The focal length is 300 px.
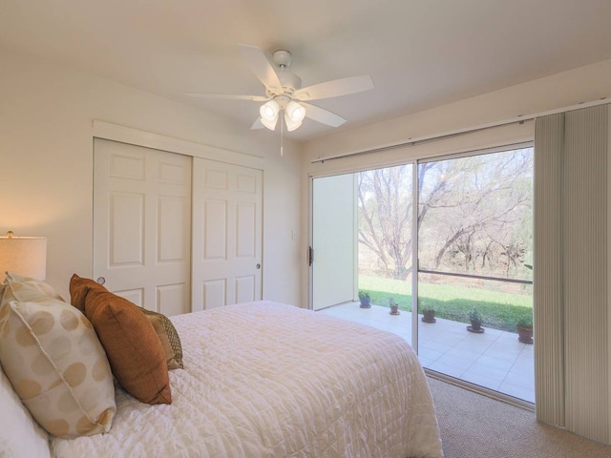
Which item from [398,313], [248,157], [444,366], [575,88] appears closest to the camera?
[575,88]

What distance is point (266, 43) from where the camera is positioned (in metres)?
1.88

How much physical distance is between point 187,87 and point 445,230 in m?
2.68

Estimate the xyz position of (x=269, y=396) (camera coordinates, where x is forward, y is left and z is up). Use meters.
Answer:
(1.12, 0.13, -0.63)

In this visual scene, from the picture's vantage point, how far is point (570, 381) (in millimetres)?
2041

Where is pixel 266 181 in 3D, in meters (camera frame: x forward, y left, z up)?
(3.67, 0.47, 0.58)

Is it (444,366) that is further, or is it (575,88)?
(444,366)

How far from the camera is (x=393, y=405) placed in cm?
151

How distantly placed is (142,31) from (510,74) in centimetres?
255

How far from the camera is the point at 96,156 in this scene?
2412 mm

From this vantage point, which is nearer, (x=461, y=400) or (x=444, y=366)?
(x=461, y=400)

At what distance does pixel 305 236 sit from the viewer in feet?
13.3

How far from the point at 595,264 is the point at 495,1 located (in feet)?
5.68

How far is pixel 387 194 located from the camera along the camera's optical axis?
4.09 m

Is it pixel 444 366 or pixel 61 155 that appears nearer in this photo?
pixel 61 155

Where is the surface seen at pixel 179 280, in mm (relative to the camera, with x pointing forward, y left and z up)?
(2916, 1235, -499)

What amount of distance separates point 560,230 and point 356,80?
69.7 inches

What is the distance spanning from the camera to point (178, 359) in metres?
1.38

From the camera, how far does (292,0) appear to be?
60.7 inches

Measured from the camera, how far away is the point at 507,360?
8.64 feet

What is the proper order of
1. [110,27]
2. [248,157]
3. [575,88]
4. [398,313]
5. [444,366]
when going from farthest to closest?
[398,313] → [248,157] → [444,366] → [575,88] → [110,27]

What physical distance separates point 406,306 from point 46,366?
3.73 meters

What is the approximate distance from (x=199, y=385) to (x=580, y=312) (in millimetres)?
2414
